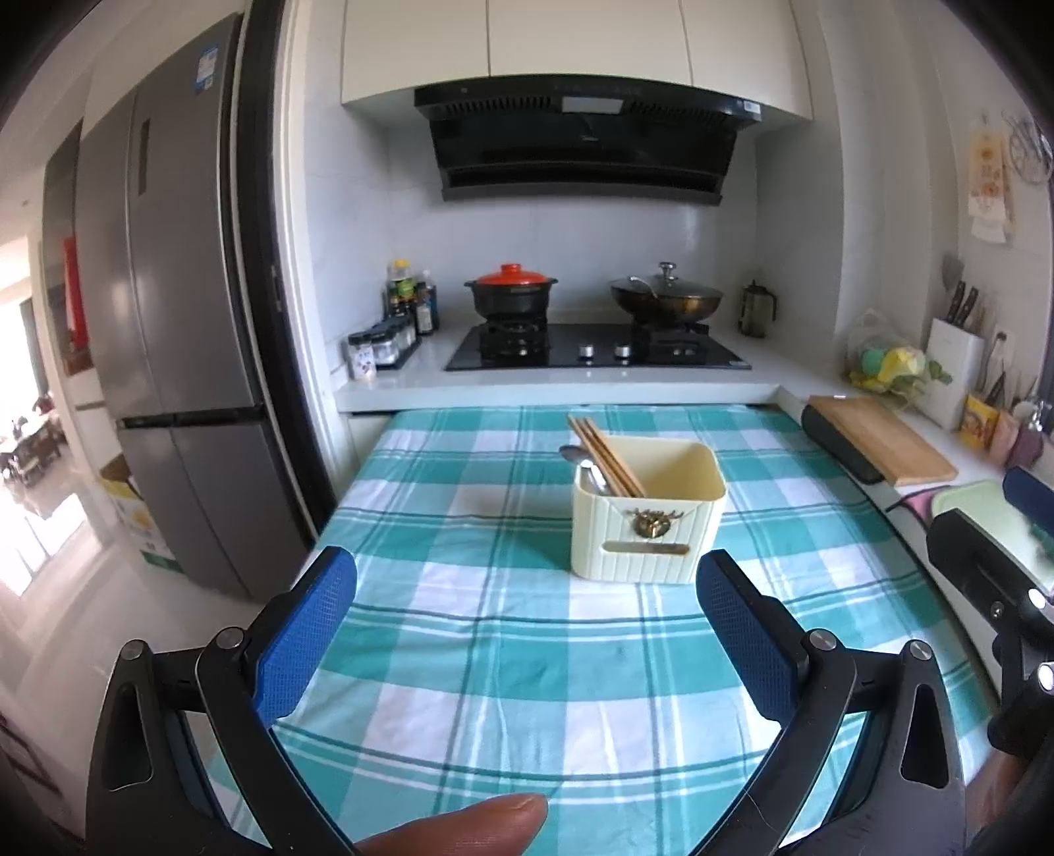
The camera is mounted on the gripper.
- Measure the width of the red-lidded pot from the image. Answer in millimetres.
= 200
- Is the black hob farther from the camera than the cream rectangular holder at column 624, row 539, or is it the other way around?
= black hob
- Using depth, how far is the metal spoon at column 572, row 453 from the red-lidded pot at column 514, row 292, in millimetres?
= 650
